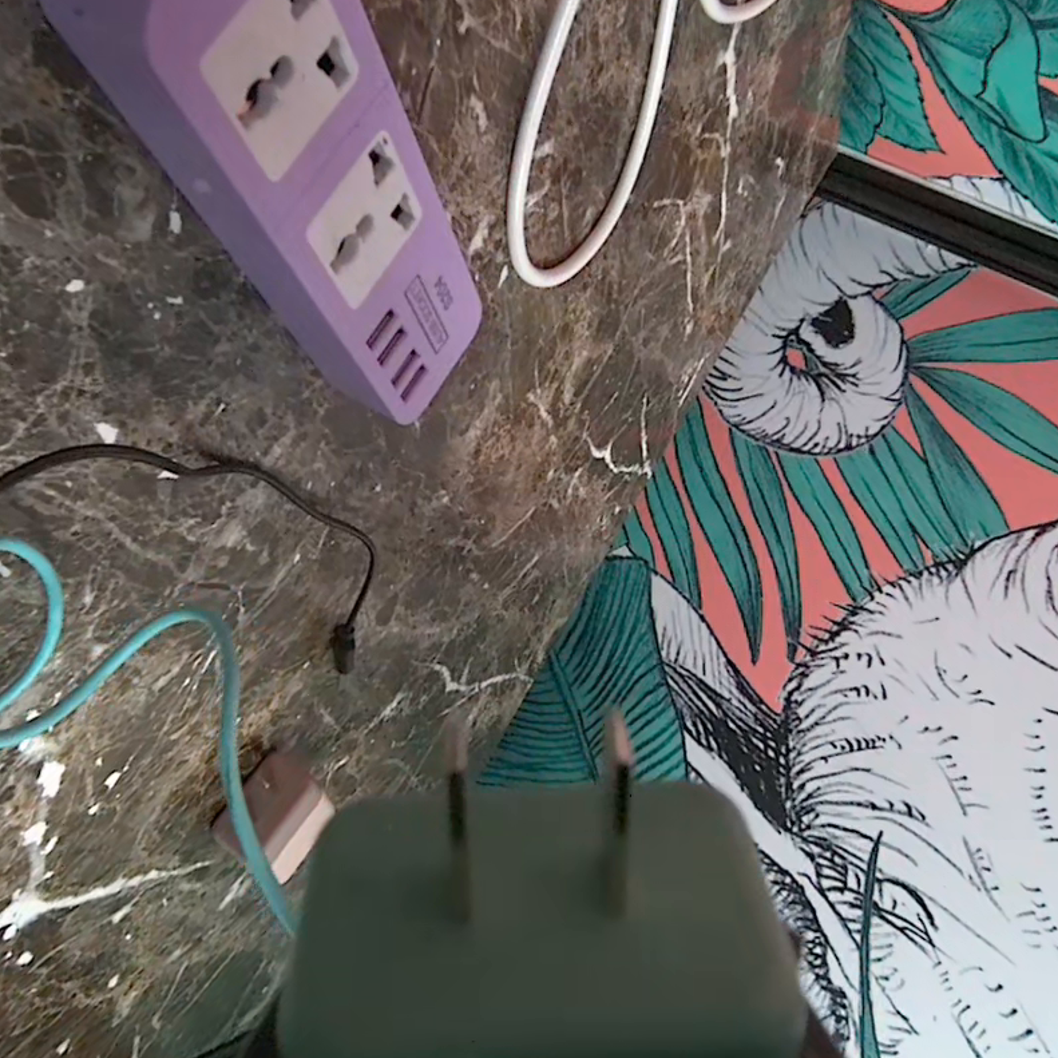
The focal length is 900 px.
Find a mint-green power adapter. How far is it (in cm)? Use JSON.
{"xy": [542, 1007], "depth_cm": 6.7}
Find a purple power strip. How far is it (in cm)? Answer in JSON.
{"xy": [203, 4], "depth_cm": 16.9}
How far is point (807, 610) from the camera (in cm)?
74.1
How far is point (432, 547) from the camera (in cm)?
43.5
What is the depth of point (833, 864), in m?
0.687
